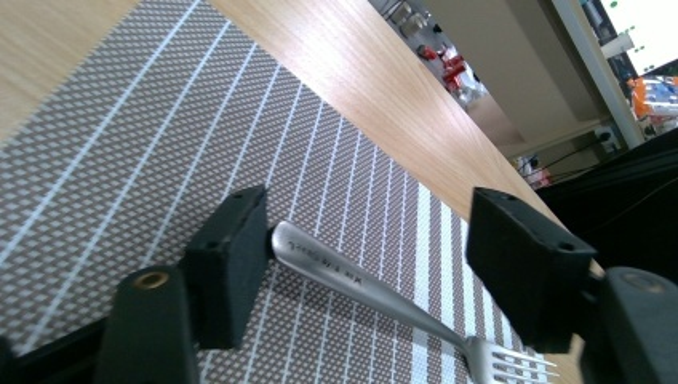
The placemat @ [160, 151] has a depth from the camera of 104 mm.
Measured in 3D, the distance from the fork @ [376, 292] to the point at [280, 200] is 53 mm.
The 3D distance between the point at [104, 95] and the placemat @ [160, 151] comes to 21 mm.
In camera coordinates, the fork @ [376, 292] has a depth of 140 mm.
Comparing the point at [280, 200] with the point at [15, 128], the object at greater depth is the point at [280, 200].
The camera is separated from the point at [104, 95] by 99 mm.
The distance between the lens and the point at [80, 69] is 97 mm.
